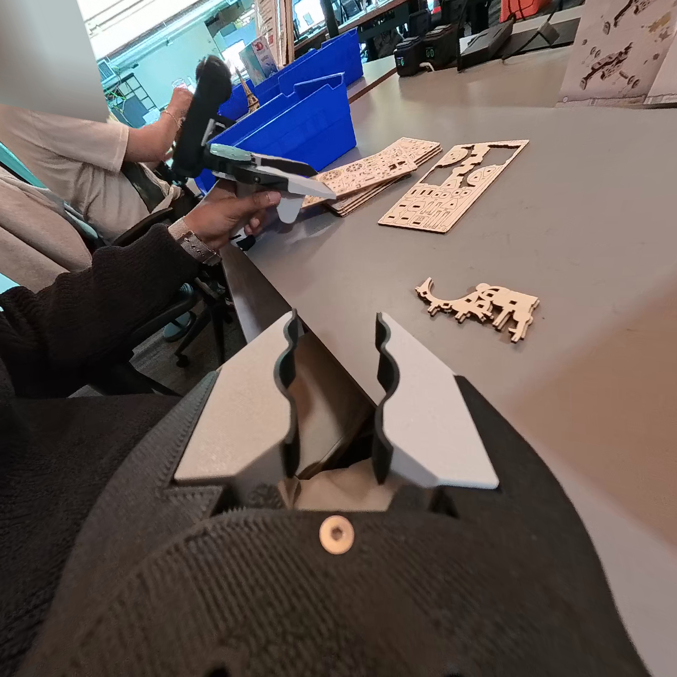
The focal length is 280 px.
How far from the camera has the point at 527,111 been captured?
359mm

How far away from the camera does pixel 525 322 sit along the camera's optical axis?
0.184m

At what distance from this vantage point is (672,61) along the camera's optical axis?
9.91 inches

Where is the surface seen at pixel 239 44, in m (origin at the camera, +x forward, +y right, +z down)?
(3.980, -1.386, -4.113)

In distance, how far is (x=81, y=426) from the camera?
0.229 m

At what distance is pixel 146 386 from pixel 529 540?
53.3 centimetres

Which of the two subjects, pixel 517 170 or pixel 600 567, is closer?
pixel 600 567

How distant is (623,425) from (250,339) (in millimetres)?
859

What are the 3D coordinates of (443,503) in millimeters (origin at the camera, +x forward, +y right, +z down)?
(64, 24, 37)

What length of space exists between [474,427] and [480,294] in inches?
6.44

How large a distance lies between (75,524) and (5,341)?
279 millimetres

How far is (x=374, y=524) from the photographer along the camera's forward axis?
0.169ft

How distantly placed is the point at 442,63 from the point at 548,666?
88.3 cm

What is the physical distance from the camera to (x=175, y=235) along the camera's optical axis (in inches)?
14.87

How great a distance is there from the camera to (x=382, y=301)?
10.04 inches

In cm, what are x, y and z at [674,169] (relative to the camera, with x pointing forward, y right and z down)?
(21.9, 25.9, -13.0)

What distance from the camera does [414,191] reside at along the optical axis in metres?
0.344

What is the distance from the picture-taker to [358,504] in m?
0.249

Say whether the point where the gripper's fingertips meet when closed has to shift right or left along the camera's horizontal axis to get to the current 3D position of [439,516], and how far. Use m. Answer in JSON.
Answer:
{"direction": "right", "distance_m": 0.019}

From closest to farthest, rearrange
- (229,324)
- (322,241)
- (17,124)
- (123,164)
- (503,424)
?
(503,424) < (322,241) < (17,124) < (123,164) < (229,324)

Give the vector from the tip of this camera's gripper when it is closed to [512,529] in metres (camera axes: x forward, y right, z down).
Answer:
(-0.098, 0.033, 0.051)

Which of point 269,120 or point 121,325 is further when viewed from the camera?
point 269,120

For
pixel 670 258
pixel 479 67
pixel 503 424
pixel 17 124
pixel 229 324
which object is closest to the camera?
pixel 503 424

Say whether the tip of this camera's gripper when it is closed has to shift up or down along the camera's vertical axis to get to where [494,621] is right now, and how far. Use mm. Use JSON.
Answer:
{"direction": "down", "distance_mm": 55}

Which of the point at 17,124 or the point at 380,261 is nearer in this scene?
the point at 380,261

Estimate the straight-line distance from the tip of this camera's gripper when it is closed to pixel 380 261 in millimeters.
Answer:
159

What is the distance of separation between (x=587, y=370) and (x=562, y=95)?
1.201 ft
